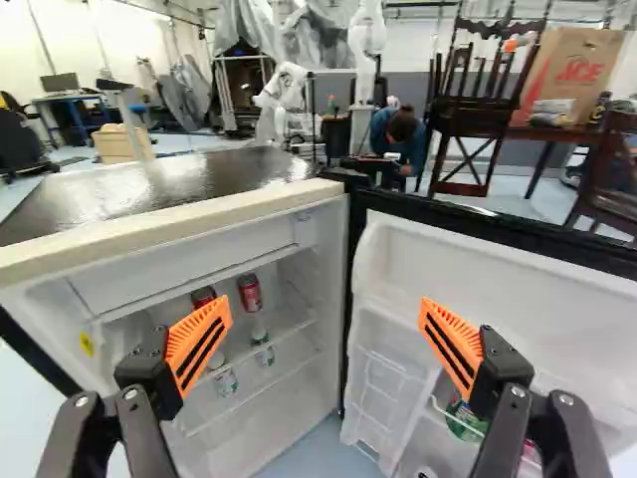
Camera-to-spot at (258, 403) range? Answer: 0.68 m.
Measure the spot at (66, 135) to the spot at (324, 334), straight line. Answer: 7.33 m.
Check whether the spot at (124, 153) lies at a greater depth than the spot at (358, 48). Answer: Yes.
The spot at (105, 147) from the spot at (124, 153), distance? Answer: 0.25 m.
